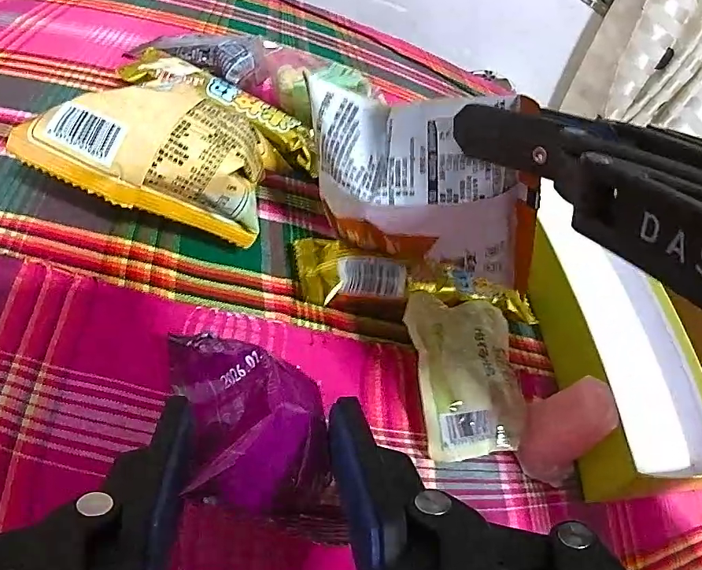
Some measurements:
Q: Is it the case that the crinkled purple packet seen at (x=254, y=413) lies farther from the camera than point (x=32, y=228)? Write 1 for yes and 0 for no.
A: 0
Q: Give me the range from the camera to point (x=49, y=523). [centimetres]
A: 6.2
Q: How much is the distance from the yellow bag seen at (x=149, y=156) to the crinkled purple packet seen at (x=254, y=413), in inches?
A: 3.8
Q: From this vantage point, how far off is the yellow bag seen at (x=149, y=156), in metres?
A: 0.150
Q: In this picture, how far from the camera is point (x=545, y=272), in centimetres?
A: 27.3
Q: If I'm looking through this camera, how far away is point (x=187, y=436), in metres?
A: 0.099
